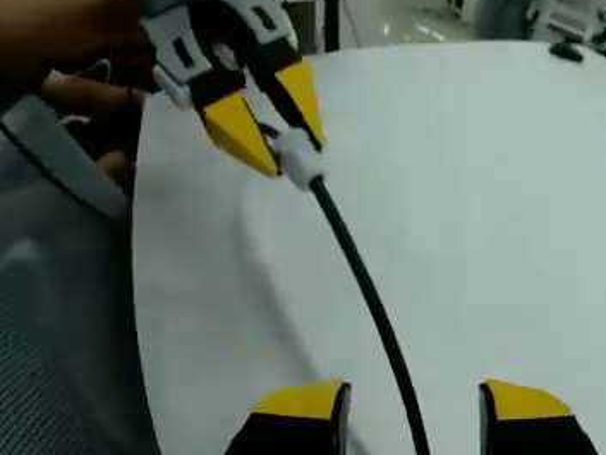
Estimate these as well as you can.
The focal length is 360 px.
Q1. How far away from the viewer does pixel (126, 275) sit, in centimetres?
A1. Approx. 30.6 cm.

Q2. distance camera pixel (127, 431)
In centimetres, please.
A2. Approx. 20.2 cm.

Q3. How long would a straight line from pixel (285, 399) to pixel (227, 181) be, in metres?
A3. Approx. 0.305 m.

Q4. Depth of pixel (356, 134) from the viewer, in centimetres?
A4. Approx. 41.9 cm.

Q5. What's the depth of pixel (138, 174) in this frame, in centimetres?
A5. Approx. 40.3 cm.

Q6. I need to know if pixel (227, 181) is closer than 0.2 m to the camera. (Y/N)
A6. N.

